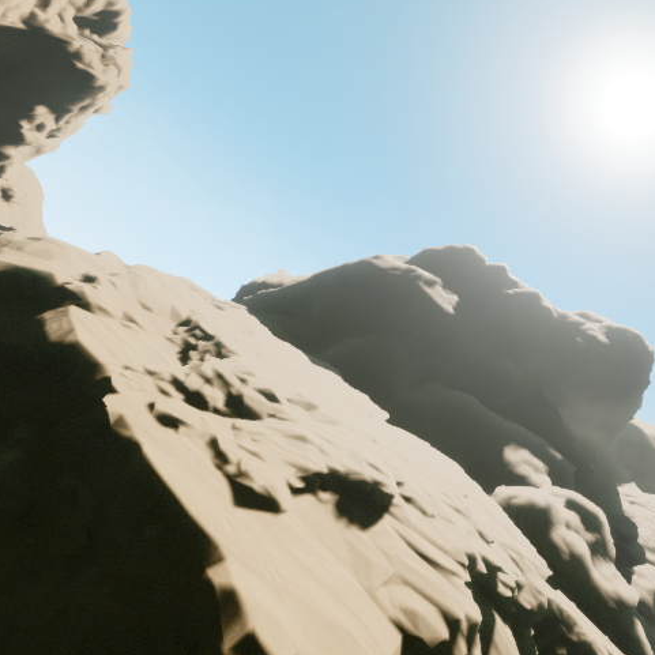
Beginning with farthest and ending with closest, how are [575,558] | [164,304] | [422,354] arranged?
[422,354]
[575,558]
[164,304]

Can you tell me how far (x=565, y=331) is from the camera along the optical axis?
5630 cm

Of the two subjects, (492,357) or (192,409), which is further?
(492,357)

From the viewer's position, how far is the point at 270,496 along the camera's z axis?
38.3ft

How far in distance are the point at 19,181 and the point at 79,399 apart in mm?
71324

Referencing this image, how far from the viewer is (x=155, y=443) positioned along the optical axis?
11309 mm

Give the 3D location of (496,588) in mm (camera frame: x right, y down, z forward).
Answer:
(5786, 8852, 15943)

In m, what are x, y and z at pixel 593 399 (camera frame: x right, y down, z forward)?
(30.45, 8.00, 51.40)

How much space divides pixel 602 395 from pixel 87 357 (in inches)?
2167

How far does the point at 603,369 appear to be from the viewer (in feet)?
171

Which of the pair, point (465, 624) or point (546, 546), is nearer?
point (465, 624)

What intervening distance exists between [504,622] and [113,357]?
1544 cm

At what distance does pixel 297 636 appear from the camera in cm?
861

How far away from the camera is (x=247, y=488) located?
38.1 ft

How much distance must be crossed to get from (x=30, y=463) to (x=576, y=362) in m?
55.1

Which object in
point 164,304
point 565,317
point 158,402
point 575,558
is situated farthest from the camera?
point 565,317

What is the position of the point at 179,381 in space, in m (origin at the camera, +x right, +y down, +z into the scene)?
(-4.90, 1.73, 14.57)

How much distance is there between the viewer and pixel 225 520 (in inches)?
402

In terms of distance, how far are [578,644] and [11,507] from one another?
2139 centimetres

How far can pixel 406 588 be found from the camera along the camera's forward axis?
11.7 meters

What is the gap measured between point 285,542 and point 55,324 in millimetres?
9723

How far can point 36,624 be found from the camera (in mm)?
8651

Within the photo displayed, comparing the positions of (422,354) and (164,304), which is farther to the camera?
(422,354)
